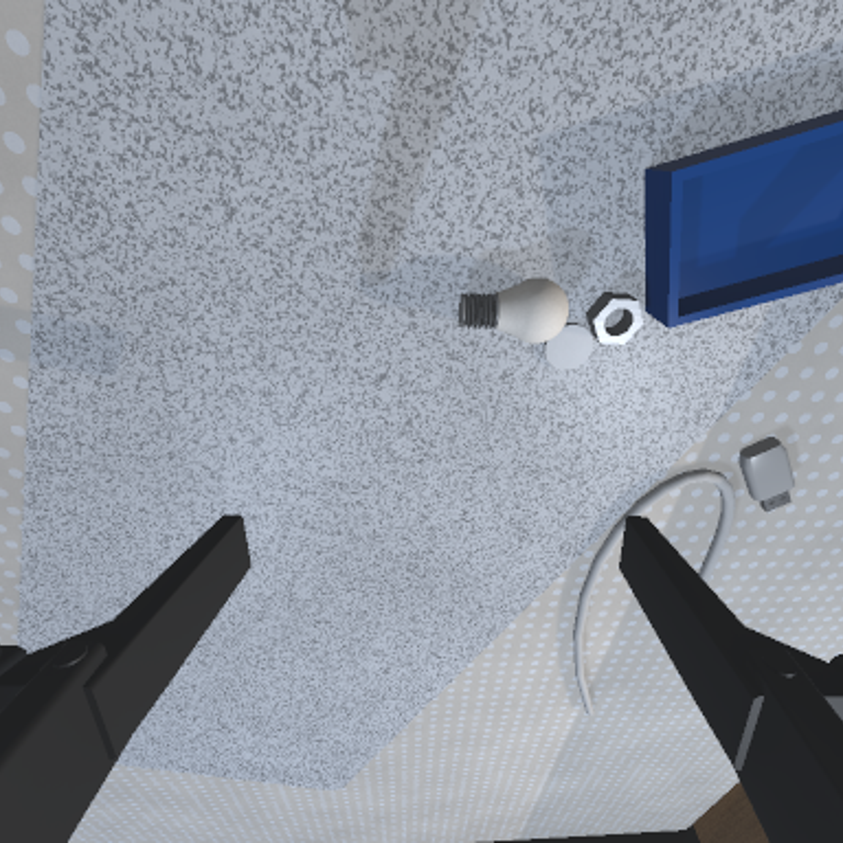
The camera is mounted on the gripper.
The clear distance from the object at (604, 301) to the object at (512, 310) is 1.1 cm.
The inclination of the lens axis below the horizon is 57°.
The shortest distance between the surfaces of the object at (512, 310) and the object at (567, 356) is 0.7 cm.
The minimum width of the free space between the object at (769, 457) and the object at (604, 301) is 9.0 cm.
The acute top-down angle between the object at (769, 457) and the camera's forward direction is 34°.
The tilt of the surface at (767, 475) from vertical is 89°.
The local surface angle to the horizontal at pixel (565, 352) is 0°.
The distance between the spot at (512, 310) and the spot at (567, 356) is 3.9 cm.
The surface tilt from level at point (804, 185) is 0°.
